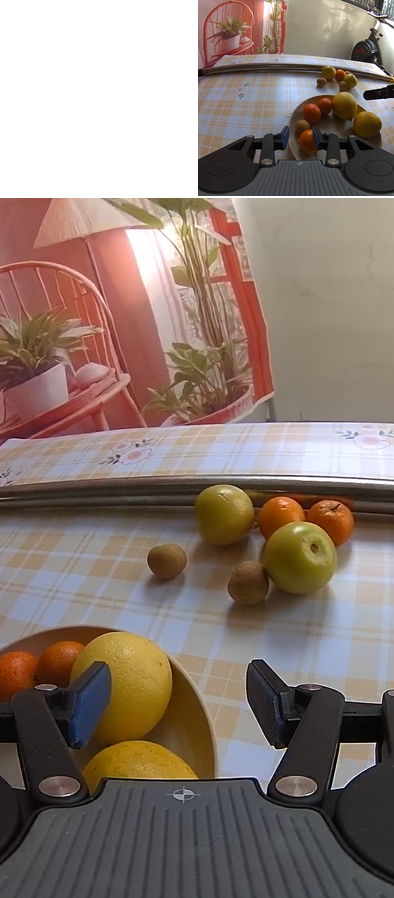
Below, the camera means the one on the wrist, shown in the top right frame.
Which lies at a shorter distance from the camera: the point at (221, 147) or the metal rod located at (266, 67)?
The point at (221, 147)

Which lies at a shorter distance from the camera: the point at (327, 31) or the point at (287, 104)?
The point at (287, 104)

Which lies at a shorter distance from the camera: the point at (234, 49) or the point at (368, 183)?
The point at (368, 183)

